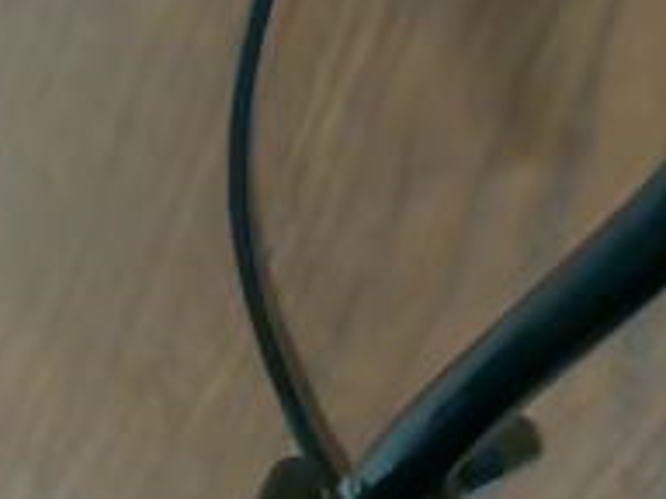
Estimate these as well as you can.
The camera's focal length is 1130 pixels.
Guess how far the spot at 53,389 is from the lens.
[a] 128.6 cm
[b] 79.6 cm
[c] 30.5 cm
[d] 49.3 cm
c

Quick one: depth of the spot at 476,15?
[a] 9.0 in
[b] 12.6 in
a

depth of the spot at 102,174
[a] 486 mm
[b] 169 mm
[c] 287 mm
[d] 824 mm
c

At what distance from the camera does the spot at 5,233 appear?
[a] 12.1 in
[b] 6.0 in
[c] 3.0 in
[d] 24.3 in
a

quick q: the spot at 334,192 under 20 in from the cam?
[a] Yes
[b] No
a

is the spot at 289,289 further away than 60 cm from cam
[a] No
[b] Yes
a

